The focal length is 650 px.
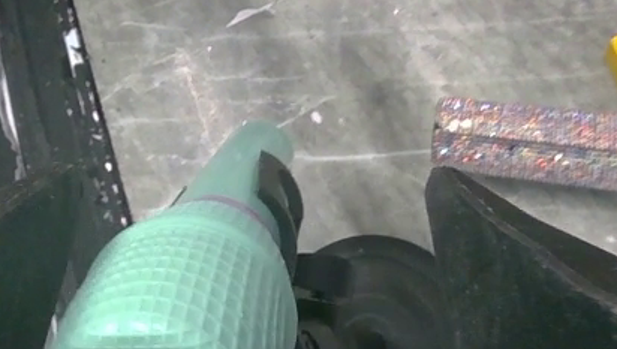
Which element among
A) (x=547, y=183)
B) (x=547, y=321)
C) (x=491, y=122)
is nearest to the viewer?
(x=547, y=321)

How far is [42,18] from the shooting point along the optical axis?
1.508 feet

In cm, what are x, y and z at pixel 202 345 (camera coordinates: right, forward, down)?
(-1.6, 10.1, 2.6)

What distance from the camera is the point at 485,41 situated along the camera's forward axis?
37.9cm

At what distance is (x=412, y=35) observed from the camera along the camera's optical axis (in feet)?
1.283

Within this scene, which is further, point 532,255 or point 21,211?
point 21,211

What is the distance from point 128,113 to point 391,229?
19.0 centimetres

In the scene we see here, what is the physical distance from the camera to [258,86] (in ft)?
1.343

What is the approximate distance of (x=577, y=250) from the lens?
0.098 m

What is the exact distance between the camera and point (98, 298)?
10.8cm

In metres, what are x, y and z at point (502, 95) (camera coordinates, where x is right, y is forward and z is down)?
(0.109, 0.372, -0.046)

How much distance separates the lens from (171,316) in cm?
10.2

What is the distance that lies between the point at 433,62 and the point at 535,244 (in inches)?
11.76

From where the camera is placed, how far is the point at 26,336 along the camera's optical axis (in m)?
0.122

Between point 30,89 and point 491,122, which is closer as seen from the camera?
point 491,122

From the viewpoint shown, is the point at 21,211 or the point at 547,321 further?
the point at 21,211

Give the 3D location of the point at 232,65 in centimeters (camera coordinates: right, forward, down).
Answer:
(-5.0, 41.7, -7.1)

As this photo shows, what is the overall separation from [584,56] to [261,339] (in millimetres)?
314

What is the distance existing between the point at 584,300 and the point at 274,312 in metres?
0.060

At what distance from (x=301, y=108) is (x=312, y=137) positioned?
0.065 feet

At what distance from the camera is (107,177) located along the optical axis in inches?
16.66

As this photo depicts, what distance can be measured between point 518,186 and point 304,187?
12.0 centimetres

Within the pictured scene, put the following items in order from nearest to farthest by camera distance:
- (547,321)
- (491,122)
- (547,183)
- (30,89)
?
(547,321)
(491,122)
(547,183)
(30,89)
